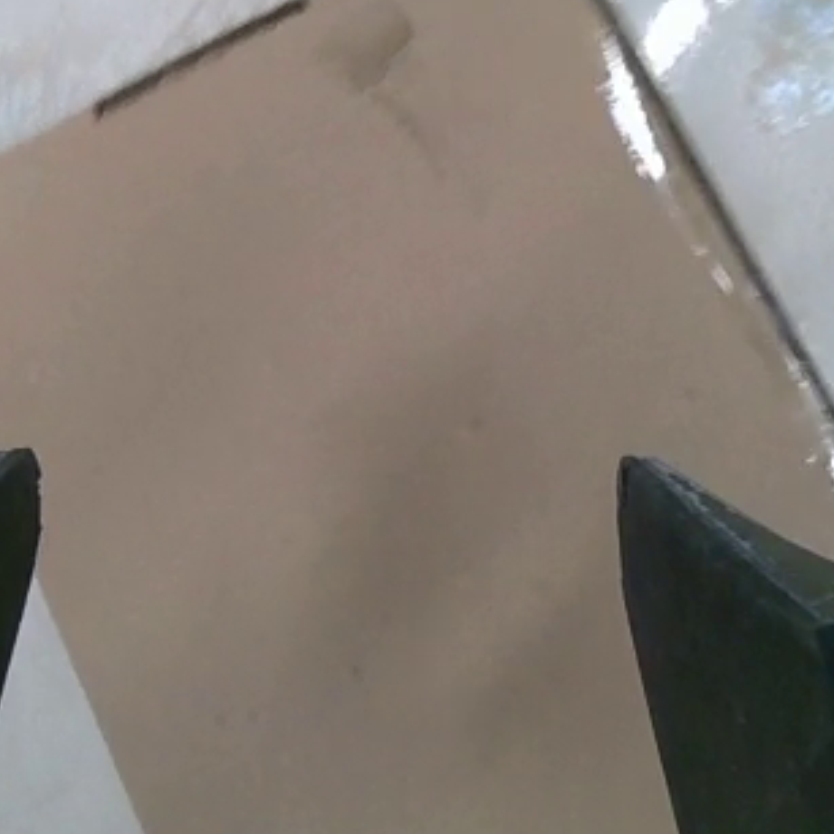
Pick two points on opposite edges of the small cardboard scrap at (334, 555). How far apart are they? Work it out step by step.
Real span: about 17.9 cm
Endpoints: (86, 684), (779, 327)
Span in the image = sqrt((779 - 86)^2 + (684 - 327)^2) = 780 px
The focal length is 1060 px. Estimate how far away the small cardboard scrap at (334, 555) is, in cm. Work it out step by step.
Distance = focal length * real span / span in the image = 1060 * 17.9 / 780 = 24.3 cm
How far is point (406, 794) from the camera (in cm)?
23.4
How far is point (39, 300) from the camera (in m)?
0.260
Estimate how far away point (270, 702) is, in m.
0.240
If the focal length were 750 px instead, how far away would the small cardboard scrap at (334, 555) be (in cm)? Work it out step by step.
Distance = focal length * real span / span in the image = 750 * 17.9 / 780 = 17.2 cm
